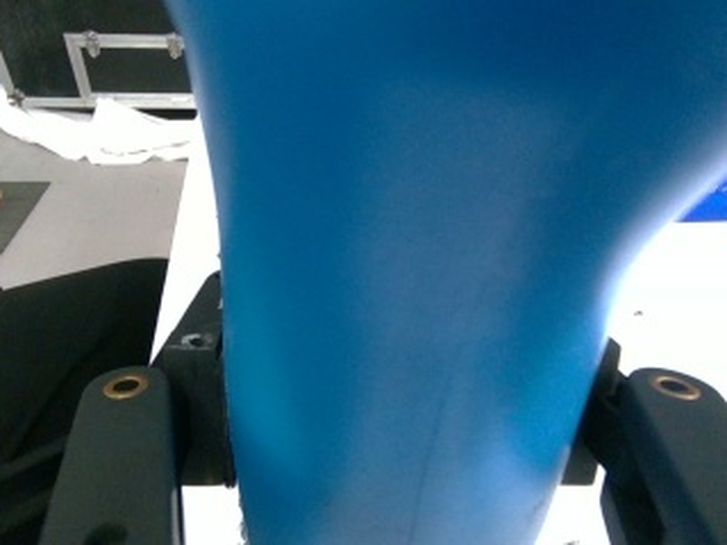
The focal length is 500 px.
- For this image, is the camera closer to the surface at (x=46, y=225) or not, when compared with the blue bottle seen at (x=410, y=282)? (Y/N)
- N
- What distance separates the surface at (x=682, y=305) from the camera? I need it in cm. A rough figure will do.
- Depth: 29 centimetres.
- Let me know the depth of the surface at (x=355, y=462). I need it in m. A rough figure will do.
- I'd say 0.07 metres.
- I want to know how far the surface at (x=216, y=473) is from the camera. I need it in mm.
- Roughly 79 millimetres.
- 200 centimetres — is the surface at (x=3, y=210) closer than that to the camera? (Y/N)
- Y
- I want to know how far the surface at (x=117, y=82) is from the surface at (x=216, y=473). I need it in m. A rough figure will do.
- It's about 1.86 metres.
